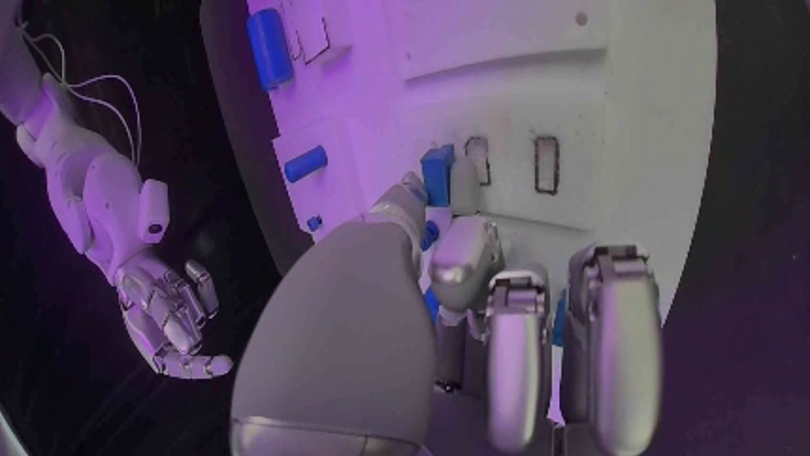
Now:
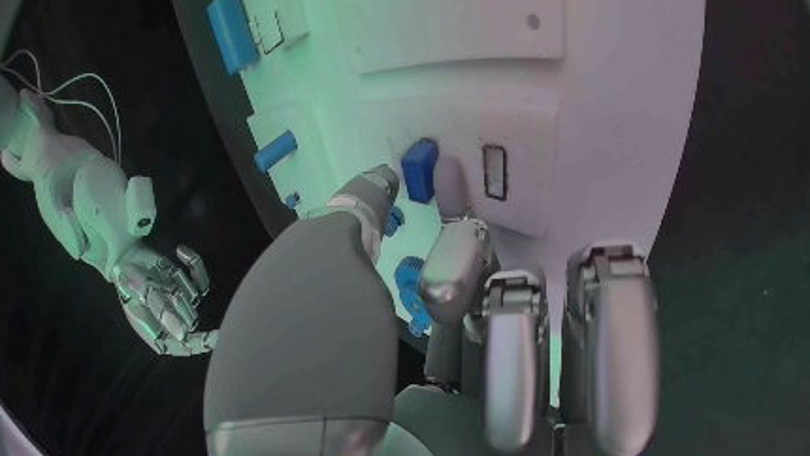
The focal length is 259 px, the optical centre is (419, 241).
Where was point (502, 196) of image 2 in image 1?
[552, 190]
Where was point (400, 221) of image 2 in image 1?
[434, 235]
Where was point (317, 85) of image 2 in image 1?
[356, 98]
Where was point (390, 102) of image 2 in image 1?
[439, 104]
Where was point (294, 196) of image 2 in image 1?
[317, 219]
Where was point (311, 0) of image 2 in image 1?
[358, 12]
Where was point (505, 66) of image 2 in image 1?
[554, 63]
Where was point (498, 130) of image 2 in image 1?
[550, 121]
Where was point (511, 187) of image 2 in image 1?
[562, 179]
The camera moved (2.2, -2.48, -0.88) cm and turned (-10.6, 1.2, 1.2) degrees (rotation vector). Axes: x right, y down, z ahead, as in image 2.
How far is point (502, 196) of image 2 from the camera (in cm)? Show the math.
Same point in image 1: (552, 190)
Lens distortion: too large to triangulate
Estimated depth ~ 12.1 cm
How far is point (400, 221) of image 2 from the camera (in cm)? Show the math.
Same point in image 1: (434, 235)
Lens distortion: small
Corrected for the turn = (434, 235) rotated by (10.6, -1.2, -1.2) degrees = (428, 186)
Shift in y = 186 - 221 = -35 px
Pixels from centre = 186 - 241 = -55 px
Depth = (focal length * move down - pixels from centre * move ahead) / shift = (259 * (-2.48) - (-55) * (-0.88)) / (-35) = (-642.32 - 48.4) / (-35) = -690.72 / (-35) = 19.7 cm
